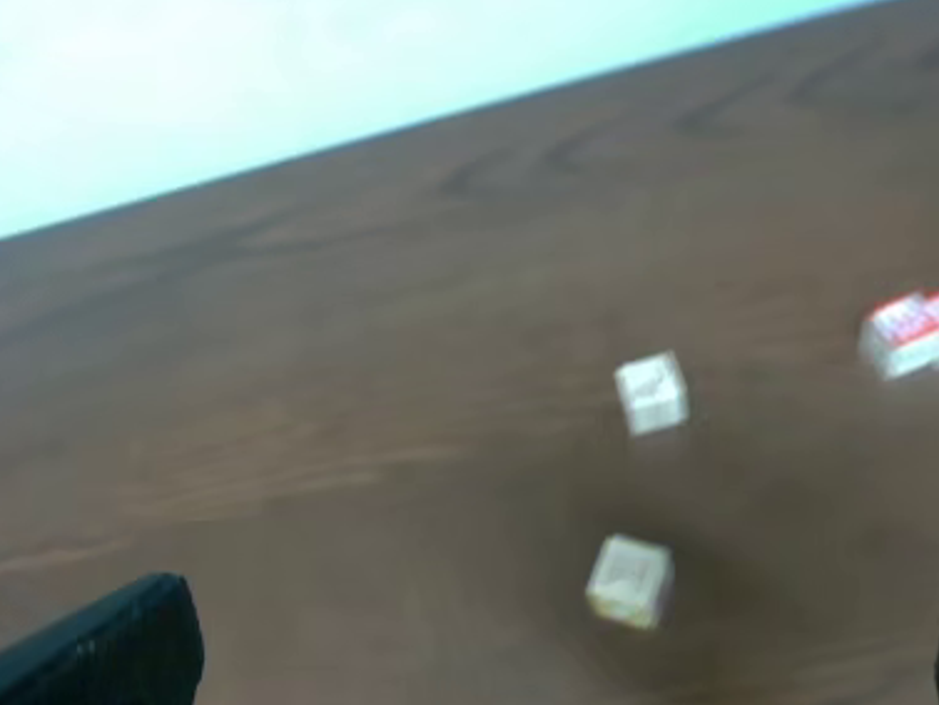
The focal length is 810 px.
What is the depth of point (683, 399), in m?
0.481
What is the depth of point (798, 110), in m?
0.630
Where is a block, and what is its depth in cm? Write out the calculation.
Pixel: (900, 335)
Edge pixels: (889, 305), (914, 370)
Size in pixels = √((914 - 889)² + (370 - 305)²) = 70 px
Actual size ≈ 4.0 cm
Depth = focal length · actual size / size in pixels = 810 · 4.0 / 70 = 46.3 cm
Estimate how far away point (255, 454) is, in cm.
51.2
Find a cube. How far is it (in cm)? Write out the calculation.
Pixel: (631, 581)
Edge pixels: (619, 620), (641, 541)
Size in pixels = √((641 - 619)² + (620 - 541)²) = 82 px
Actual size ≈ 3.9 cm
Depth = focal length · actual size / size in pixels = 810 · 3.9 / 82 = 38.5 cm
